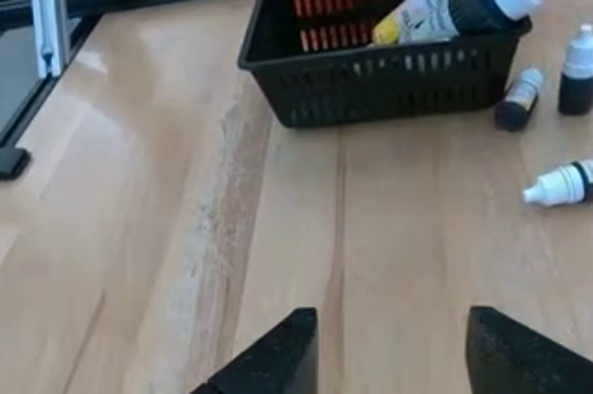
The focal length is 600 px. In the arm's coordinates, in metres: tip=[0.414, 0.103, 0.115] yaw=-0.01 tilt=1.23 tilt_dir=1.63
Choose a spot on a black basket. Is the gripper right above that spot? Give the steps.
Black basket: pixel (375, 58)
Where the gripper would land: below the picture
Gap right in the picture ≈ 0.002 m
Gap up in the picture ≈ 0.235 m
Picture right, in the arm's axes = (cos(yaw), sin(yaw)) = (cos(-0.01), sin(-0.01)) = (1.000, -0.010)
Picture up, in the arm's axes = (-sin(yaw), cos(yaw)) = (0.010, 1.000)
Move = gap right × picture right + gap up × picture up = 0.002 × (1.000, -0.010) + 0.235 × (0.010, 1.000) = (0.004, 0.235) m
Goal = tip + move = (0.414, 0.103) + (0.004, 0.235) = (0.418, 0.338) m
Length of the move = √(0.004² + 0.235²) = 0.235 m
Lined up (within 0.02 m)? 0.235 ≥ 0.02, so no
